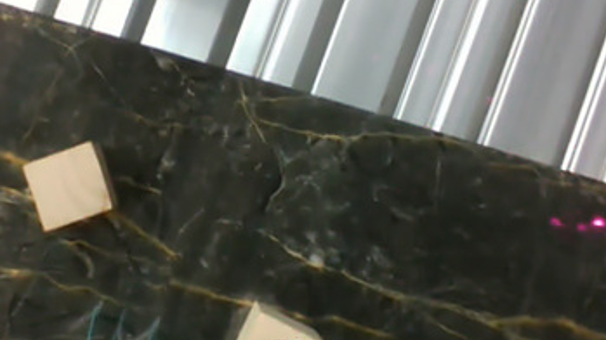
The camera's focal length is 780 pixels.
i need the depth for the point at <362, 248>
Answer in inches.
approx. 13.8 inches
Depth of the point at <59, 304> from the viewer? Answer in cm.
approx. 33.3 centimetres
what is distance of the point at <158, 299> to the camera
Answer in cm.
approx. 33.9 centimetres
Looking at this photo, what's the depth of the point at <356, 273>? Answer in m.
approx. 0.351 metres
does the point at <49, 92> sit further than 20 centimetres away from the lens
yes
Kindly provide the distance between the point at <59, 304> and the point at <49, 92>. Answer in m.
approx. 0.092 metres
